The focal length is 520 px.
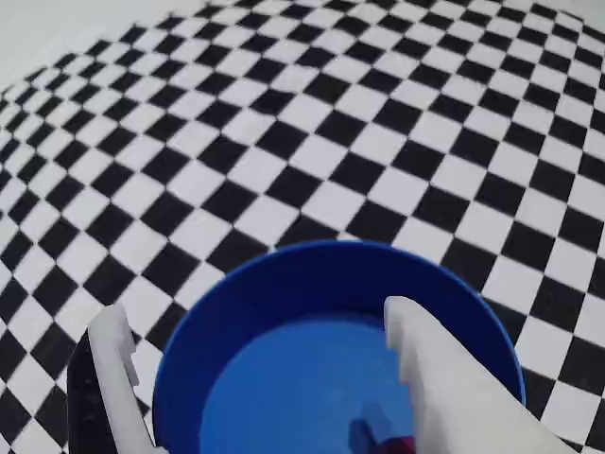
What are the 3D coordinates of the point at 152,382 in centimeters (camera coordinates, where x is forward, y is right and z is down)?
(16.8, -6.8, 5.8)

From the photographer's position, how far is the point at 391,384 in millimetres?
165

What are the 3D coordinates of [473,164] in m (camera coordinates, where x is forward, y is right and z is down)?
(0.226, 0.059, -0.026)

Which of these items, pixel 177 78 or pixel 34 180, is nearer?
pixel 34 180

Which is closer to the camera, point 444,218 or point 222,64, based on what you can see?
point 444,218

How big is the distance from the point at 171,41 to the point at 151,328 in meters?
0.201

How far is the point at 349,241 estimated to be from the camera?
0.504ft

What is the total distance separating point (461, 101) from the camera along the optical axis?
25.2cm

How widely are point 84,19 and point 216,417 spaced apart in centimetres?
34.1

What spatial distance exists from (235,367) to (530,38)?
0.851 ft

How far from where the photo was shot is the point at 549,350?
16.9 cm

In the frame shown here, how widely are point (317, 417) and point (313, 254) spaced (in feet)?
0.177

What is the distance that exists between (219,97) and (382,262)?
151 mm

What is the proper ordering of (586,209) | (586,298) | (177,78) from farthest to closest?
(177,78) > (586,209) > (586,298)

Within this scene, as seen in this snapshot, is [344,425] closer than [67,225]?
Yes

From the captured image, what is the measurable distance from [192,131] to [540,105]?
0.590 ft

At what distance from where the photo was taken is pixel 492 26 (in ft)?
0.977

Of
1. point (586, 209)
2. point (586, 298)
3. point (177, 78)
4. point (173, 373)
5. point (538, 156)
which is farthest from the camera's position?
point (177, 78)

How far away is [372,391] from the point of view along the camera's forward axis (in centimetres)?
16.4

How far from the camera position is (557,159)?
0.742 feet

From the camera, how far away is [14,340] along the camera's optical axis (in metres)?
0.177

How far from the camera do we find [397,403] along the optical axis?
6.33 inches

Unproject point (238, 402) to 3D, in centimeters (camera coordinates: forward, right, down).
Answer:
(16.3, -3.4, 6.0)
